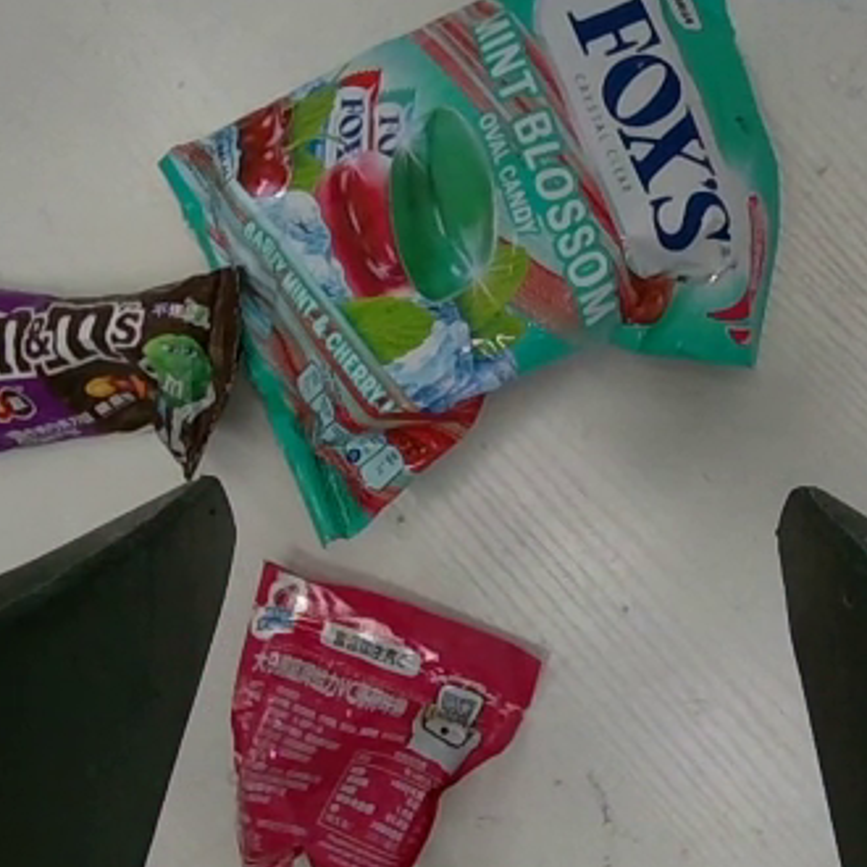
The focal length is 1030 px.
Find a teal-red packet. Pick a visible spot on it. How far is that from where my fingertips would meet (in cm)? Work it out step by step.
Where the fingertips would meet: at (503, 510), depth ≈ 14.9 cm
Teal-red packet: at (495, 198), depth ≈ 25.8 cm
Ahead = object depth − fingertip depth = 25.8 − 14.9 = 10.9 cm
Right of the fingertips ≈ -0.7 cm
Down from the fingertips ≈ -6.6 cm
Straight-line distance = √(ahead² + right² + down²) = √(10.9² + (-0.7)² + (-6.6)²) = 12.8 cm
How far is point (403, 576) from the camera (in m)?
0.315
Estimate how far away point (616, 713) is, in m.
0.302
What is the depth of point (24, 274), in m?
0.341
